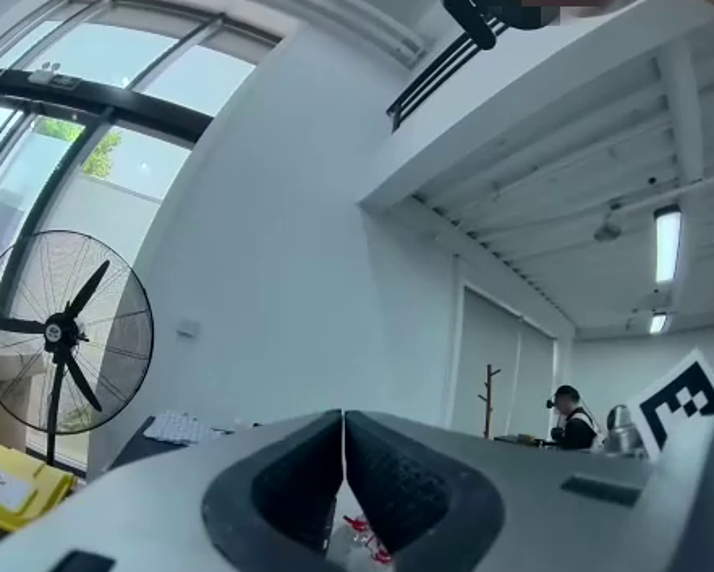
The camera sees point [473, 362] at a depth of 240.8 centimeters.
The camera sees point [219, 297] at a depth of 120.7 centimeters.
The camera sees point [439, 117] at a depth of 115.5 centimeters.
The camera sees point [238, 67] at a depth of 176.4 centimeters.
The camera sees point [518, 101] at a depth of 82.5 centimeters.
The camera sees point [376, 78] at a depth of 226.0 centimeters.
